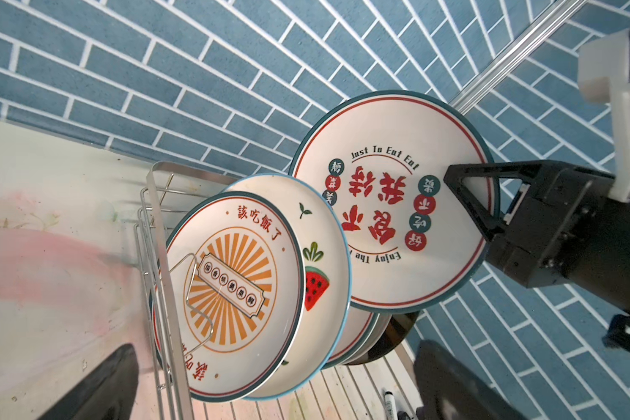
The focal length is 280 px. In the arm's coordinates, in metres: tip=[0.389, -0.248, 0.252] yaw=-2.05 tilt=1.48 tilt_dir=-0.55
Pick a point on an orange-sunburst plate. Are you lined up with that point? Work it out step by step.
Orange-sunburst plate: at (232, 290)
Going straight down, the gripper lands: below the image
Gap right in the image ≈ 0.054 m
Gap up in the image ≈ 0.136 m
Image right, in the arm's axes = (cos(yaw), sin(yaw)) = (cos(-2.05), sin(-2.05)) = (-0.461, -0.887)
Image up, in the arm's axes = (-sin(yaw), cos(yaw)) = (0.887, -0.461)
Move = gap right × image right + gap up × image up = 0.054 × (-0.461, -0.887) + 0.136 × (0.887, -0.461) = (0.096, -0.111) m
New position = tip + move = (0.389, -0.248) + (0.096, -0.111) = (0.485, -0.359) m
Length of the move = √(0.096² + (-0.111)²) = 0.147 m
Lined up (within 0.02 m)? 0.147 ≥ 0.02, so no
